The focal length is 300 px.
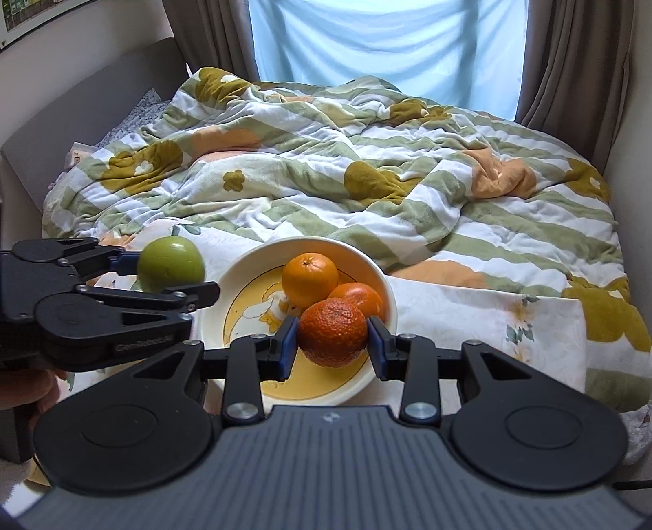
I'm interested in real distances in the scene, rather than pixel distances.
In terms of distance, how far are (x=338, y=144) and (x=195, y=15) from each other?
1156 mm

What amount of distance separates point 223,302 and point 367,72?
4.405 feet

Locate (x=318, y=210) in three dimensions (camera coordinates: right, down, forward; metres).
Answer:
(-0.026, -0.092, 0.705)

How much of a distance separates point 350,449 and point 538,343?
12.53 inches

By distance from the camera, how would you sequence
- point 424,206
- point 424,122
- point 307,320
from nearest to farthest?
point 307,320 → point 424,206 → point 424,122

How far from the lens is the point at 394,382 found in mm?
266

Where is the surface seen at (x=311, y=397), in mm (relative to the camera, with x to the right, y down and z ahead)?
(-17, 133, 253)

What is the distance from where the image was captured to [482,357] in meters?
0.08

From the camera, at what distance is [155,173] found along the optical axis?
2.943 feet

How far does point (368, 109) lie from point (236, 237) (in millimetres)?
762

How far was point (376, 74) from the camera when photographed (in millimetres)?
1254

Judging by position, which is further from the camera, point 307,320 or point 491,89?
point 491,89

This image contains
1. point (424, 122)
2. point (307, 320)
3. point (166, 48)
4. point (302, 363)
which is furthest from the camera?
point (166, 48)

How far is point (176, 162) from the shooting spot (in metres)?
0.91

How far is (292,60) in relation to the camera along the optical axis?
1349 mm

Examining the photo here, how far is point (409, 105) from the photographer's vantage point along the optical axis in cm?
96.9

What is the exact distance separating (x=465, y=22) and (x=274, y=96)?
868 mm

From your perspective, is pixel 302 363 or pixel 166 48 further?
pixel 166 48

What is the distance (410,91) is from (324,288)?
129.4cm

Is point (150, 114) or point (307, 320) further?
point (150, 114)

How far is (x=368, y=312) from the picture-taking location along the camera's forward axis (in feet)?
0.88

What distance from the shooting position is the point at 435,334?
291 mm

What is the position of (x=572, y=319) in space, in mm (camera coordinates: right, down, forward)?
(280, 79, 261)
